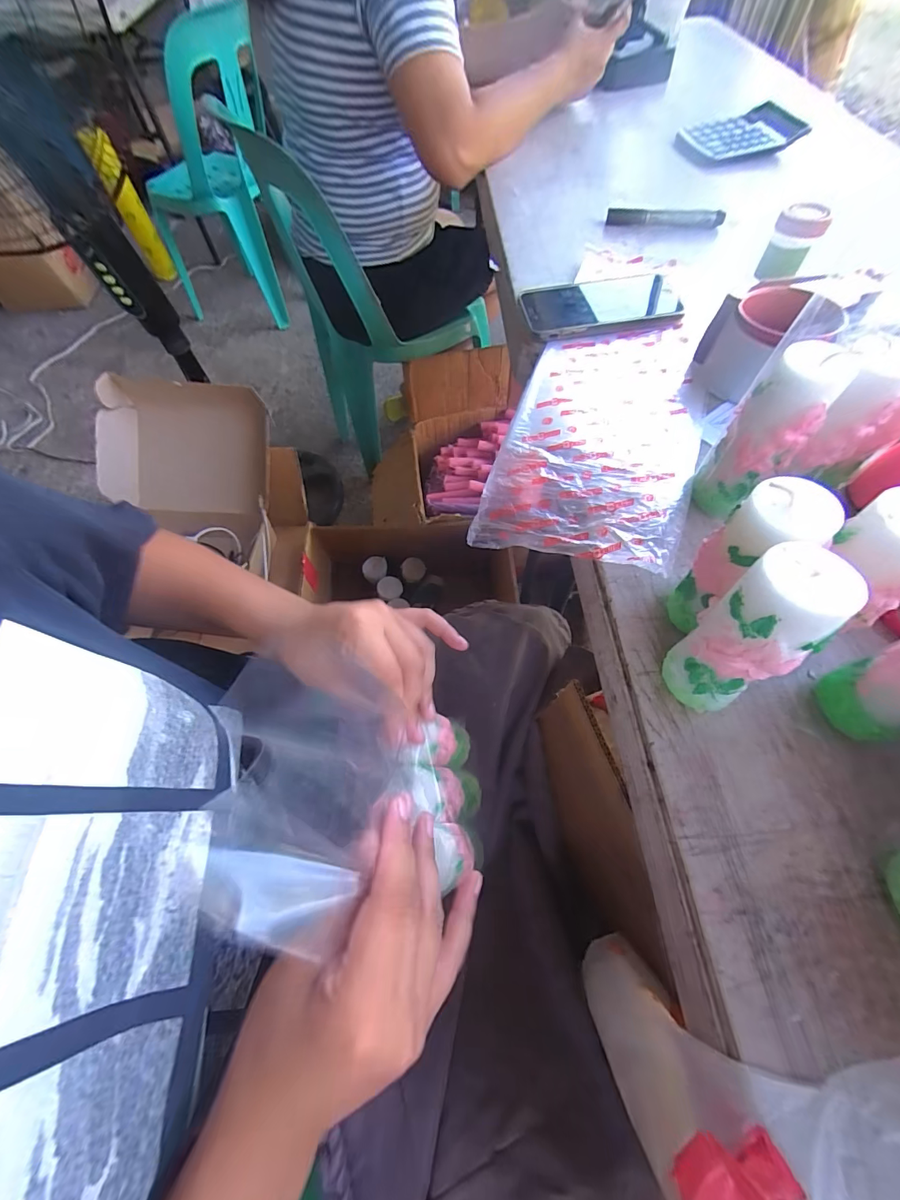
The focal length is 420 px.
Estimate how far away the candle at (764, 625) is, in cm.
21.2
